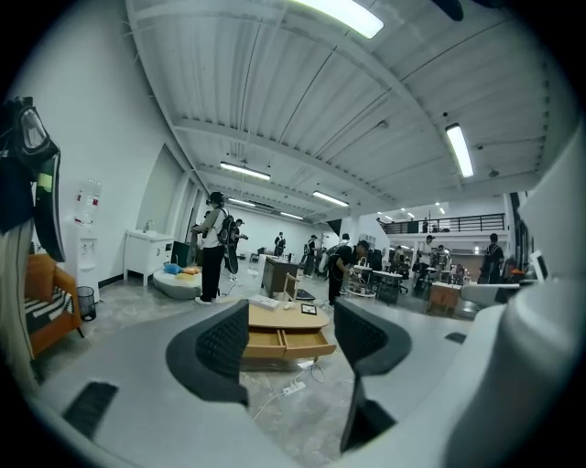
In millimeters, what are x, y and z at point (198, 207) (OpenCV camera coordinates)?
(-3448, -955, 4535)

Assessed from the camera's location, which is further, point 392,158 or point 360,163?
point 360,163

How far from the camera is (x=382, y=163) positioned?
6.993ft

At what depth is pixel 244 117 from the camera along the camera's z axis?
5.504ft

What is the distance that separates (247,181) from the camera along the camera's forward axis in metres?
3.83

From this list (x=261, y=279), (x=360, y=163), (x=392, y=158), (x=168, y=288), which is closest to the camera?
(x=168, y=288)

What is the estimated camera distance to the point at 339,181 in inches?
126.03

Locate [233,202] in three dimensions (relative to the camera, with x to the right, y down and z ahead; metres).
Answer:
(-2.032, -1.093, 4.575)

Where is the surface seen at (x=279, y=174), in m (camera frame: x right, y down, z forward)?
(-0.296, -1.562, 3.444)

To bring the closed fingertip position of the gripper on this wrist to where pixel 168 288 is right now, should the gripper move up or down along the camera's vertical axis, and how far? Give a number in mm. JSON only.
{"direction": "down", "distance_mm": 712}

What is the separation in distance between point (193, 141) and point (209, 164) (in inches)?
43.73

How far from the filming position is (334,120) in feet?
5.04

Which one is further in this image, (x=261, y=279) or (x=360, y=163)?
(x=261, y=279)

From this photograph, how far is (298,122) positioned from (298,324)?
8.160ft

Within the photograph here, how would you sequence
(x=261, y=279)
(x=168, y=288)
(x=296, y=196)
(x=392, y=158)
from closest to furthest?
(x=168, y=288) < (x=392, y=158) < (x=261, y=279) < (x=296, y=196)

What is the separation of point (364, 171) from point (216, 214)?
2856mm

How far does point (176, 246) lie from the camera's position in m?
2.57

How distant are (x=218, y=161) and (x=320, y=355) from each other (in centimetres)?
420.5

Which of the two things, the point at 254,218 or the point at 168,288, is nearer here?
the point at 168,288

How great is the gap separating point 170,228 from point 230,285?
2376mm

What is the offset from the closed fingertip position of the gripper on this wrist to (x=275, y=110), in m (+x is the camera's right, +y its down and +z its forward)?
(-0.228, -1.776, 1.424)

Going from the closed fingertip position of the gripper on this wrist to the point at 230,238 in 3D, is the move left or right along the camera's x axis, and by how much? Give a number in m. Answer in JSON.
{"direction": "left", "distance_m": 0.878}

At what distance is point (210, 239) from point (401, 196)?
4408 millimetres

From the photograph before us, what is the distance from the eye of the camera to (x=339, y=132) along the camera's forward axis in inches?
68.91

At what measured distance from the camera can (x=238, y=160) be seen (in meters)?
3.01

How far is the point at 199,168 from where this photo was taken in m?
3.31

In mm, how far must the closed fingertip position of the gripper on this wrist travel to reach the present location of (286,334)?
1156
